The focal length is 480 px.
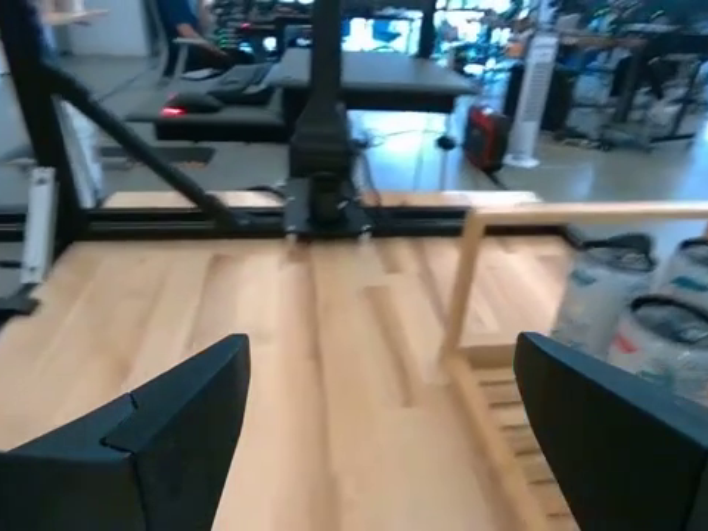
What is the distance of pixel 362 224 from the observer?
2.309 feet

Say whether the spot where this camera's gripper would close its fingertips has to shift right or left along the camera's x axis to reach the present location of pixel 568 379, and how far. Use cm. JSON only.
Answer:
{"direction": "right", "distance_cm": 3.0}

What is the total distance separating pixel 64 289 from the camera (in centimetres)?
56.3

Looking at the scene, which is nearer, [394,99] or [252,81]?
[394,99]

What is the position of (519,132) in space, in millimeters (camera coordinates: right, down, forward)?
(1265, -1018, 3698)

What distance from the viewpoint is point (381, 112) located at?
1082mm

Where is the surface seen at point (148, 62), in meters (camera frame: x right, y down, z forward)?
(-2.008, -1.980, 4.633)

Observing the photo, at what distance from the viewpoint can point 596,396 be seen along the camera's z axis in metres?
0.078

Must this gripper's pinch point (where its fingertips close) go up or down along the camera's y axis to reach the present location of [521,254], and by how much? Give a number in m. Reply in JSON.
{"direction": "up", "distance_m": 0.035}

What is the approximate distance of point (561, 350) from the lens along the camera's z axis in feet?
0.311

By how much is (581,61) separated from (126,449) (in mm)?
4974

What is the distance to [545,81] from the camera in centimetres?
352.9

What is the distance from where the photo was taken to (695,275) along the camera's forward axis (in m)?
0.364

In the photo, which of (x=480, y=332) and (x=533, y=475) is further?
(x=480, y=332)

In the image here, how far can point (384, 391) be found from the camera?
449 mm

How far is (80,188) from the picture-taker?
2.165 feet

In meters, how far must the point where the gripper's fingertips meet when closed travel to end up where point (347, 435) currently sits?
0.318

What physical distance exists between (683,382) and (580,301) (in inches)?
4.01

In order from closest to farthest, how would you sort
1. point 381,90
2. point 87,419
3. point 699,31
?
point 87,419, point 381,90, point 699,31

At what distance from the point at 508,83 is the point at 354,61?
2.917m

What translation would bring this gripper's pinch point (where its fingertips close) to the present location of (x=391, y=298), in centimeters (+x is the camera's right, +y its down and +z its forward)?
(3.7, 2.1, 47.3)

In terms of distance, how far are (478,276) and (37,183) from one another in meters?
0.582

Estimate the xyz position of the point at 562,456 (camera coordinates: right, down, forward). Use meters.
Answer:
(0.038, 0.035, 0.089)

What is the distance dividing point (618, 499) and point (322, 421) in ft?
1.186

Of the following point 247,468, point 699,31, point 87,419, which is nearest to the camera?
point 87,419

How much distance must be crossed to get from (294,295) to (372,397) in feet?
0.601
